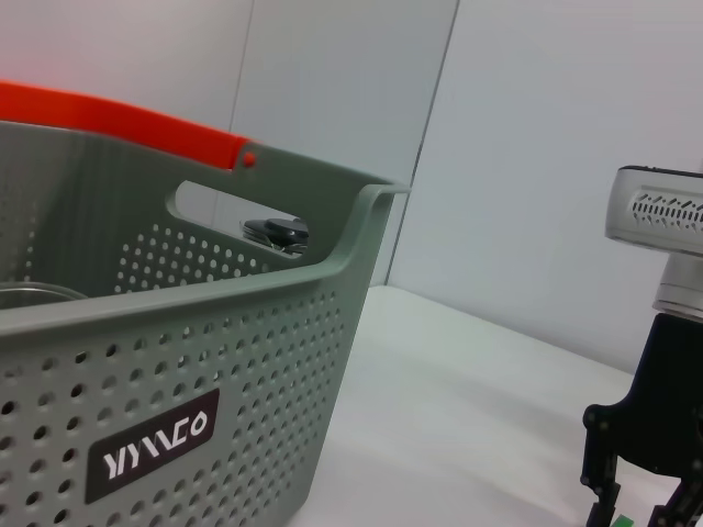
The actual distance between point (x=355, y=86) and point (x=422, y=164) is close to 21.1 cm.
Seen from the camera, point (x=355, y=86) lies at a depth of 73.9 cm.
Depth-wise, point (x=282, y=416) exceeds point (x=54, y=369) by 12.2 cm.
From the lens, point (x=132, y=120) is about 44.8 cm away.
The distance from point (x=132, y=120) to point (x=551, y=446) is 41.1 cm.
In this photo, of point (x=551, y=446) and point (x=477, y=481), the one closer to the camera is point (x=477, y=481).
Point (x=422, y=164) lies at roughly 91.8 cm from the camera.
